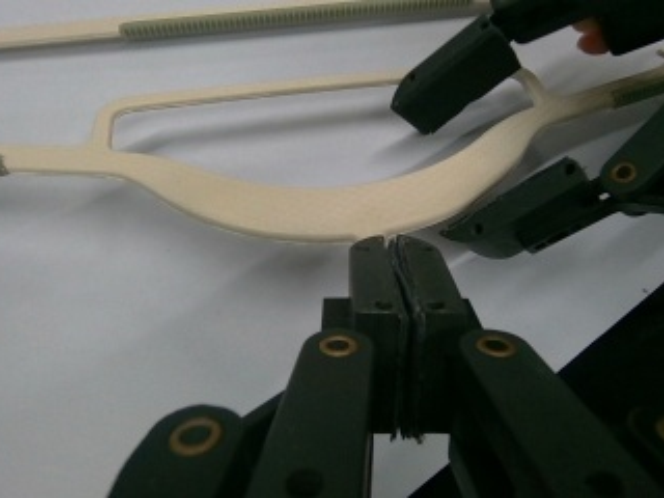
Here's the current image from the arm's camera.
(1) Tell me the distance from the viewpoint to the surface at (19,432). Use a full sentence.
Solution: The surface at (19,432) is at a depth of 4.9 in.
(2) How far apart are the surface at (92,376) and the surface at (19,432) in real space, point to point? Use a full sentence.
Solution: A straight line from the surface at (92,376) to the surface at (19,432) would be 0.9 in long.
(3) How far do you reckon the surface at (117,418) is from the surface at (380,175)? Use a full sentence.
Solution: The estimated distance from the surface at (380,175) to the surface at (117,418) is 4.4 in.
